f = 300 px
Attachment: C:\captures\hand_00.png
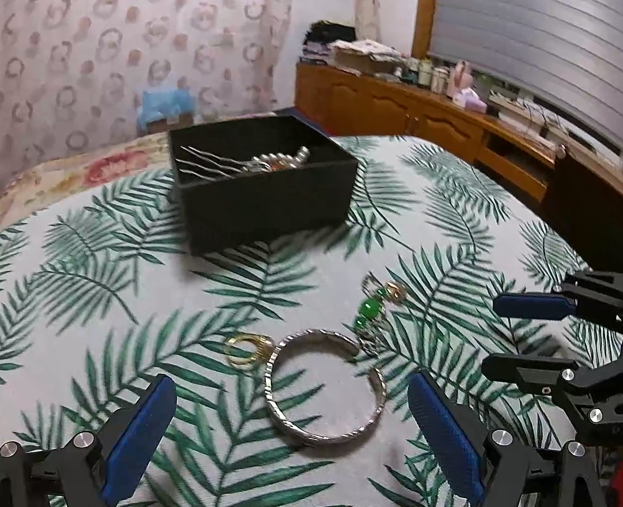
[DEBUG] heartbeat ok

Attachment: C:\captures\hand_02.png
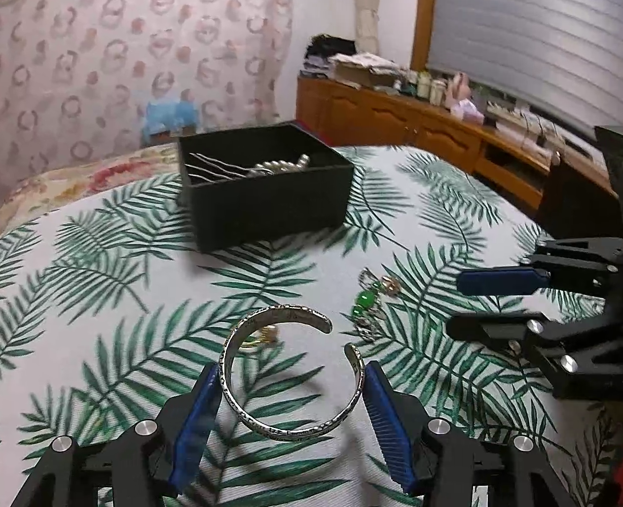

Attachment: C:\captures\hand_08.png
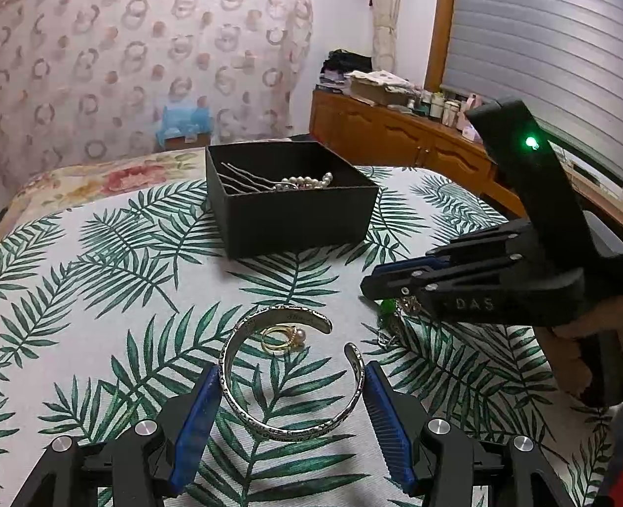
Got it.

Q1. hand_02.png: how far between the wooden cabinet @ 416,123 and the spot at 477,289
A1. In the real scene, the wooden cabinet @ 416,123 and the spot at 477,289 are separated by 58.1 inches, point to point.

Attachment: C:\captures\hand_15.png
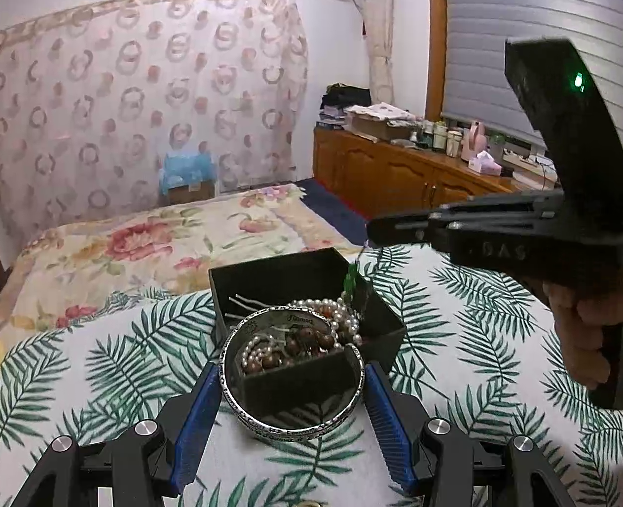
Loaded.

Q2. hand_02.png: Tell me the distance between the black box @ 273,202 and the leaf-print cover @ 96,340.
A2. The estimated distance from the leaf-print cover @ 96,340 to the black box @ 273,202 is 6.1 inches.

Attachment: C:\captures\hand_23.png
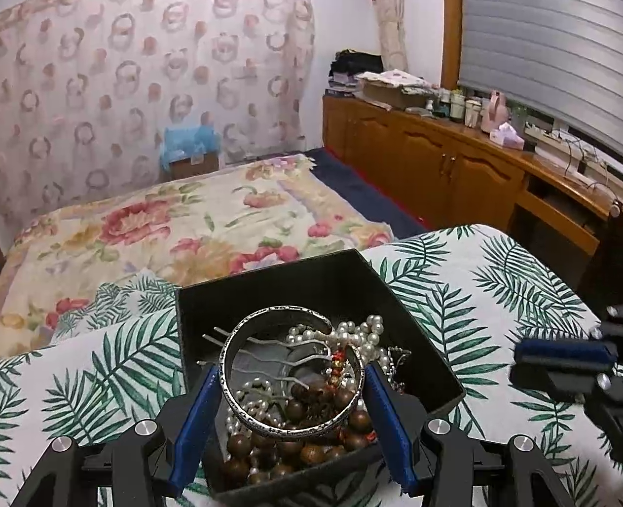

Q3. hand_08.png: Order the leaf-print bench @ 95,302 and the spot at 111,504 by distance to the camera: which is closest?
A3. Of the leaf-print bench @ 95,302 and the spot at 111,504, nearest the camera position is the spot at 111,504.

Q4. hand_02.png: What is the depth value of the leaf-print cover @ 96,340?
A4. As far as I can tell, the leaf-print cover @ 96,340 is 5.8 inches from the camera.

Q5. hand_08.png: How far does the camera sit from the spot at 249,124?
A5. From where the picture was taken, the spot at 249,124 is about 80.4 inches away.

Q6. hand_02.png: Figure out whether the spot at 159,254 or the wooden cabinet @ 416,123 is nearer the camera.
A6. Between the wooden cabinet @ 416,123 and the spot at 159,254, the lens is nearest to the spot at 159,254.

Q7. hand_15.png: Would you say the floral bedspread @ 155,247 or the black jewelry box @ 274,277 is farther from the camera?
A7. Measured from the camera, the farther of the floral bedspread @ 155,247 and the black jewelry box @ 274,277 is the floral bedspread.

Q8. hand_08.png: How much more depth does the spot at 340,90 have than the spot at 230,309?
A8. The spot at 340,90 is farther from the camera than the spot at 230,309 by 70.2 inches.

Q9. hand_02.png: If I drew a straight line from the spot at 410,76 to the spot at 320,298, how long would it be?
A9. Straight-line distance, the spot at 410,76 to the spot at 320,298: 77.0 inches.

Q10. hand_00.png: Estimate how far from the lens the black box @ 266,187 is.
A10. In camera coordinates, the black box @ 266,187 has a depth of 7.5 inches.

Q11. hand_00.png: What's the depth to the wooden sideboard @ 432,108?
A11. The distance from the camera to the wooden sideboard @ 432,108 comes out to 50.2 inches.

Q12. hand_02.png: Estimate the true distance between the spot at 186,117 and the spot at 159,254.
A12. The estimated distance from the spot at 159,254 to the spot at 186,117 is 75.6 inches.

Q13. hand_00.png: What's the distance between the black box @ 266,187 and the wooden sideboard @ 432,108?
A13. The distance from the black box @ 266,187 to the wooden sideboard @ 432,108 is 55.7 inches.

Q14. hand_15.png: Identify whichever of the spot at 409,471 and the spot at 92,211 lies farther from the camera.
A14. From the camera's viewpoint, the farther of the spot at 409,471 and the spot at 92,211 is the spot at 92,211.

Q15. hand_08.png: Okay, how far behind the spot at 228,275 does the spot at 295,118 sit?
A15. Relative to the camera, the spot at 295,118 is deeper than the spot at 228,275 by 78.8 inches.

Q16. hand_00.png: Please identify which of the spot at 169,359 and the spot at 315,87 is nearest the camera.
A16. Checking the spot at 169,359 against the spot at 315,87, the one with less depth is the spot at 169,359.

